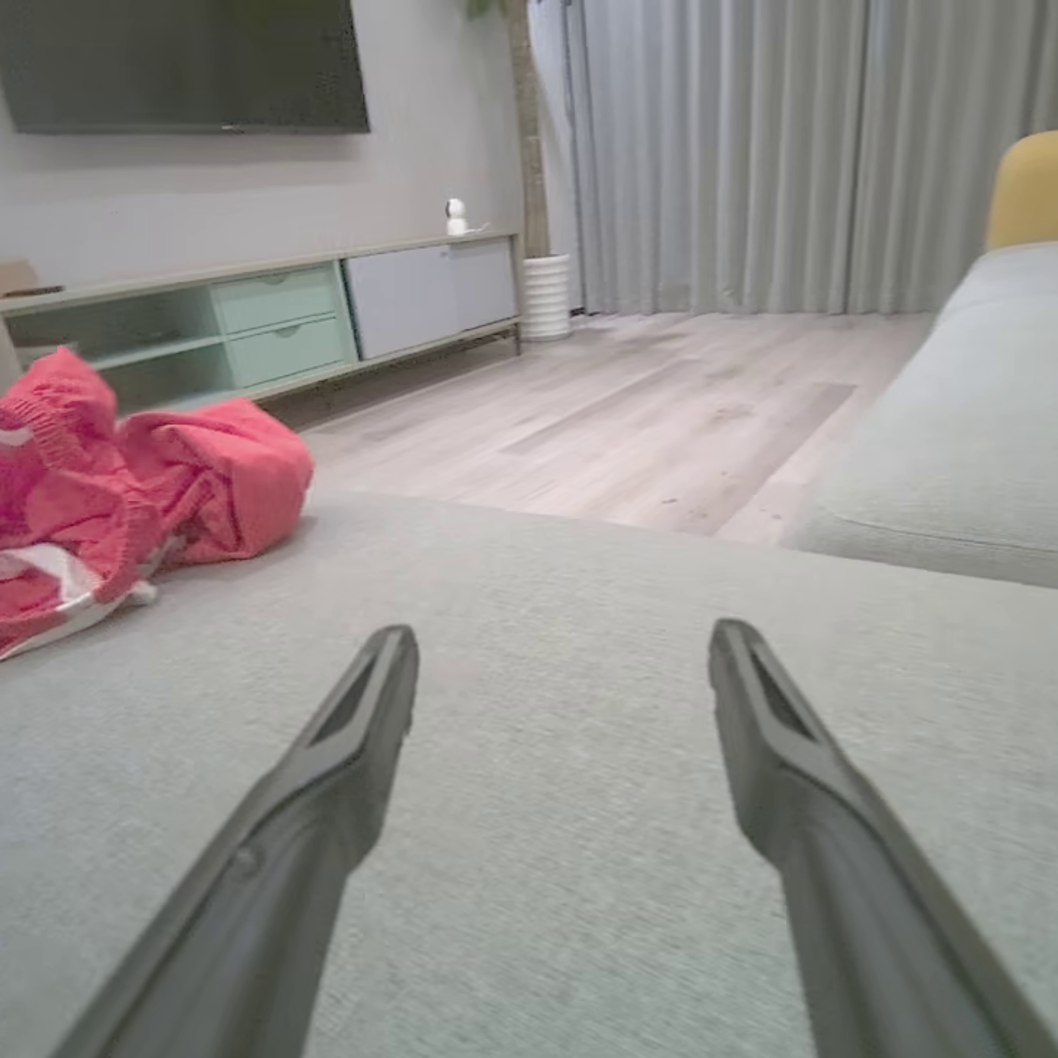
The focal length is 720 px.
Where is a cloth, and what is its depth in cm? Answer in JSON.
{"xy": [58, 504], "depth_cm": 43.9}
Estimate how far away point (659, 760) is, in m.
0.263
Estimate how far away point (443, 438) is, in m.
2.088
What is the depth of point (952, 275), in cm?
313.6
